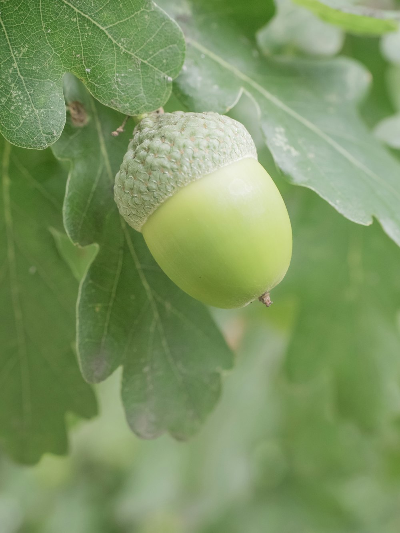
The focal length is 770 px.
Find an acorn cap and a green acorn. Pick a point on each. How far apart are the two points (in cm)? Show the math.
Acorn cap: at (175, 158), depth ≈ 9.2 cm
Green acorn: at (205, 207), depth ≈ 8.9 cm
Offset across the image ≈ 0.7 cm
Depth offset = 9.2 - 8.9 = 0.3 cm
Straight-line distance = sqrt(offset across the image^2 + depth offset^2) = sqrt(0.7^2 + 0.3^2) = 0.8 cm
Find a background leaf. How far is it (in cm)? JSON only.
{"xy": [133, 294], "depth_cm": 11.2}
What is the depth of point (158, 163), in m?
0.093
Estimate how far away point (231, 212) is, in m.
0.089
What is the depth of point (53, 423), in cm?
13.5
